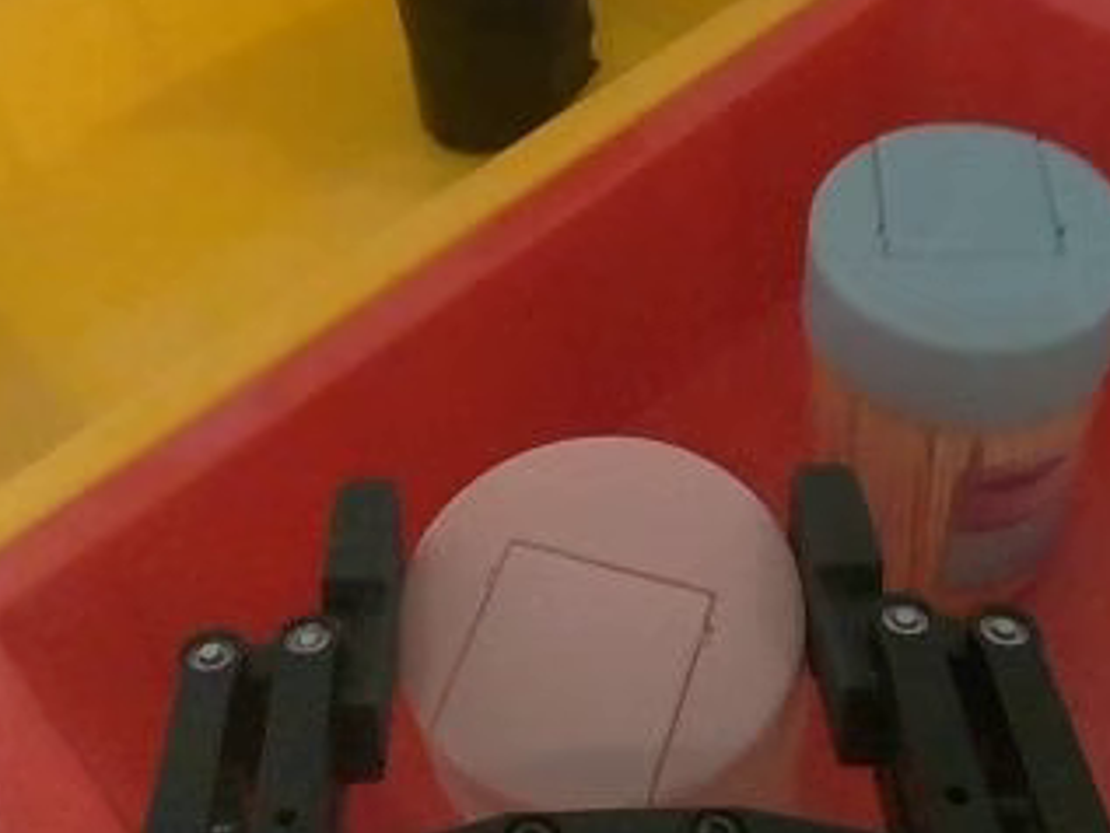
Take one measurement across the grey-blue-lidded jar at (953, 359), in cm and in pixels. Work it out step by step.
Physical size: about 4.5 cm
Opposite edges: (802, 321), (1097, 395)
Apparent size = sqrt((1097 - 802)^2 + (395 - 321)^2) = 304 px
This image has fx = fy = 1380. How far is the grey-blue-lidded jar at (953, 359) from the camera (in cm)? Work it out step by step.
Distance = focal length * physical size / apparent size = 1380 * 4.5 / 304 = 20.4 cm
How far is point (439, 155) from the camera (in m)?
0.364
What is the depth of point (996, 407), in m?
0.204
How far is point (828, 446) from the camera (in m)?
0.233
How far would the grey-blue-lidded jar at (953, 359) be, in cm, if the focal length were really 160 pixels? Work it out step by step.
Distance = focal length * physical size / apparent size = 160 * 4.5 / 304 = 2.4 cm
